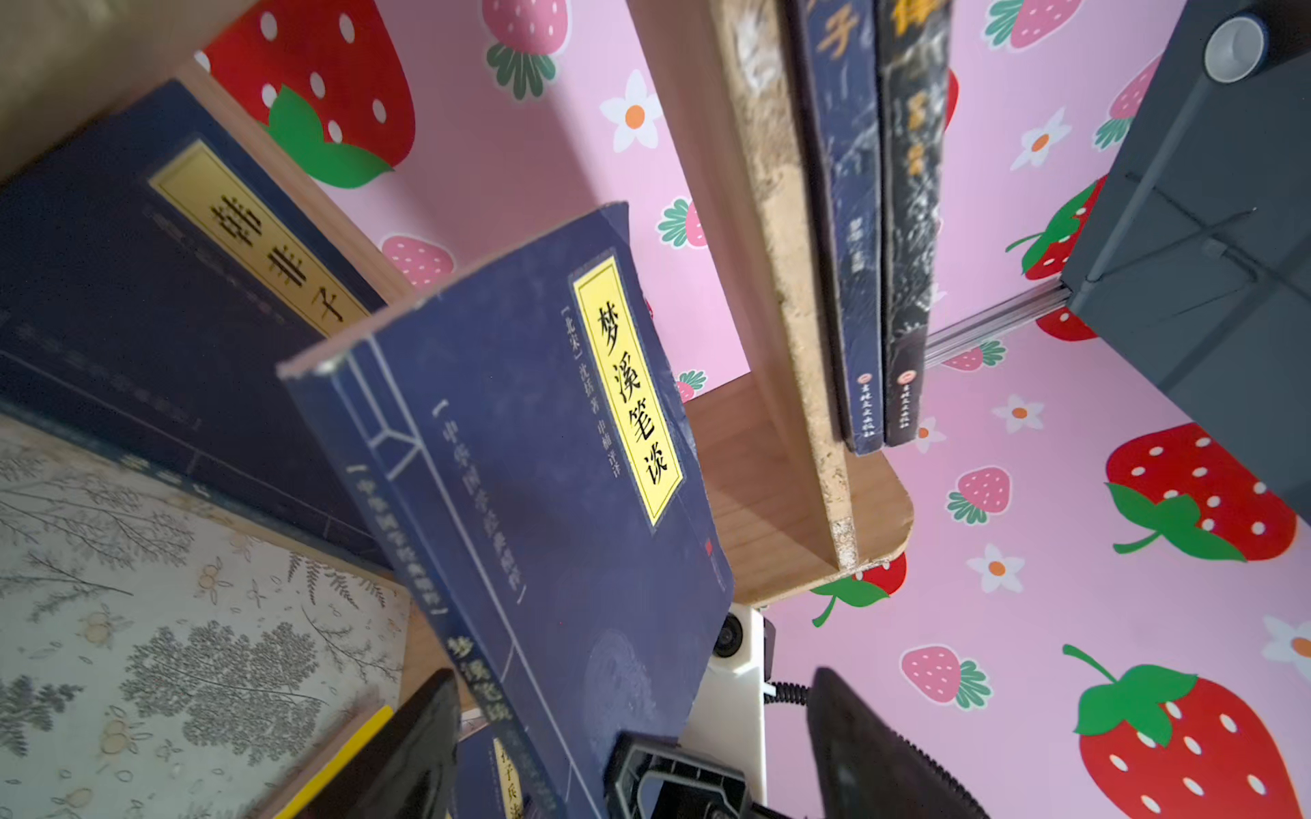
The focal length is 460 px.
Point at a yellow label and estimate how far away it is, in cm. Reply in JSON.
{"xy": [198, 183], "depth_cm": 17.9}
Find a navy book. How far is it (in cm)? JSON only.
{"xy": [494, 407], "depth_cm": 10.7}
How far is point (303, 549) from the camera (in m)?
0.187
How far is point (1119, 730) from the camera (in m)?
0.523
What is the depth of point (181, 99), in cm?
17.9
